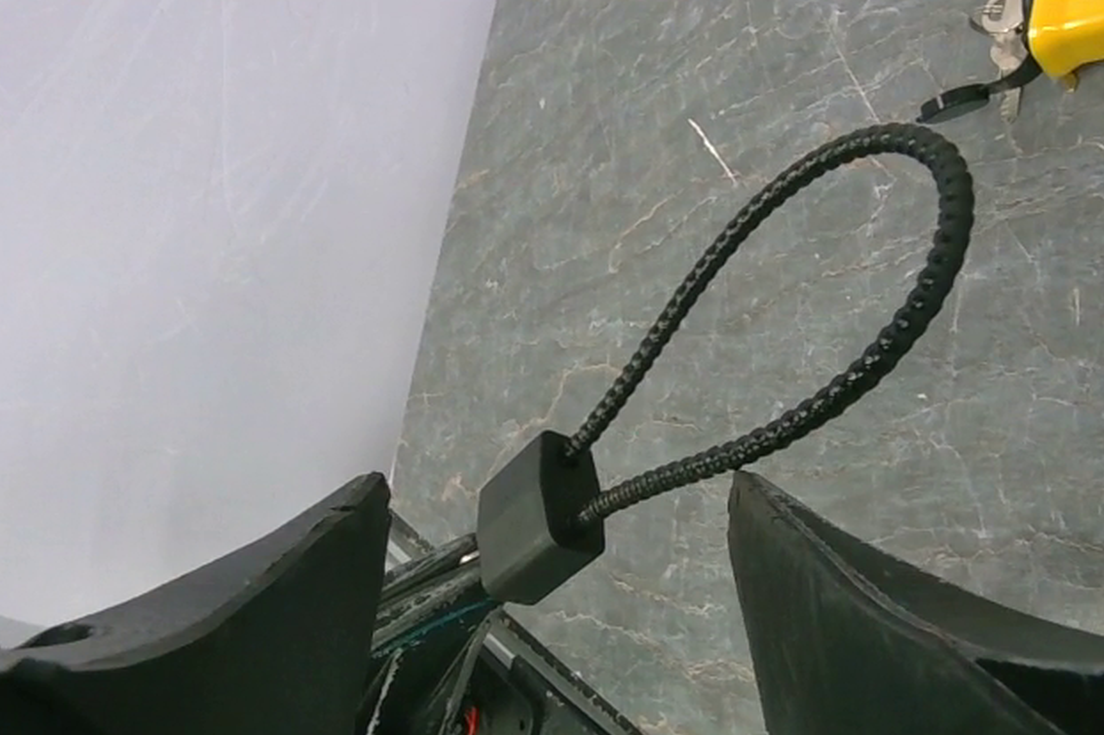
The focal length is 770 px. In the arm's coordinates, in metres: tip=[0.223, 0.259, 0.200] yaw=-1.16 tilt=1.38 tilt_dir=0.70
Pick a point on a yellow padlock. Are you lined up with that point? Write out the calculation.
Yellow padlock: at (1103, 16)
Going straight down, the gripper lands at: (1045, 563)
Offset right in the image ≈ 0.064 m
Offset up in the image ≈ 0.159 m
Image right, in the arm's axes = (cos(yaw), sin(yaw)) = (cos(-1.16), sin(-1.16)) = (0.399, -0.917)
Image up, in the arm's axes = (-sin(yaw), cos(yaw)) = (0.917, 0.399)
Move = offset right · image right + offset up · image up = 0.064 · (0.399, -0.917) + 0.159 · (0.917, 0.399) = (0.171, 0.005) m
New position = tip + move = (0.223, 0.259) + (0.171, 0.005) = (0.394, 0.264) m
Length of the move = √(0.171² + 0.005²) = 0.171 m
Lined up (within 0.02 m)? 0.171 ≥ 0.02, so no
